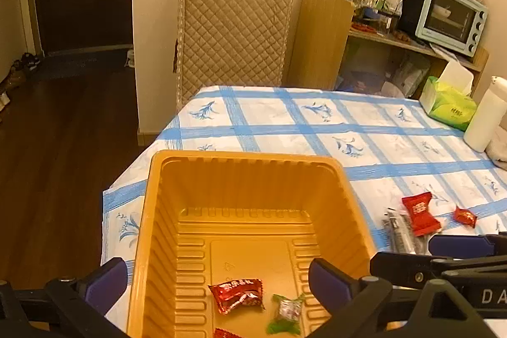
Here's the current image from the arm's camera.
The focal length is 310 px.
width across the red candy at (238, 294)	2.6 cm
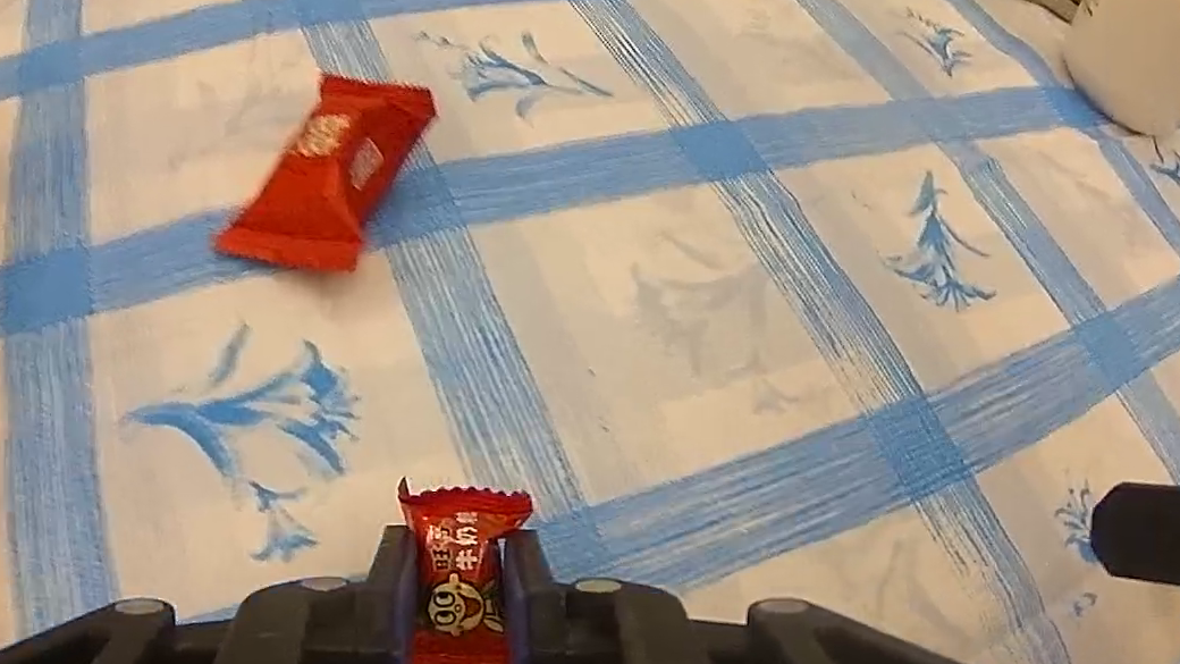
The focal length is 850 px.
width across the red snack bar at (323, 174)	3.3 cm
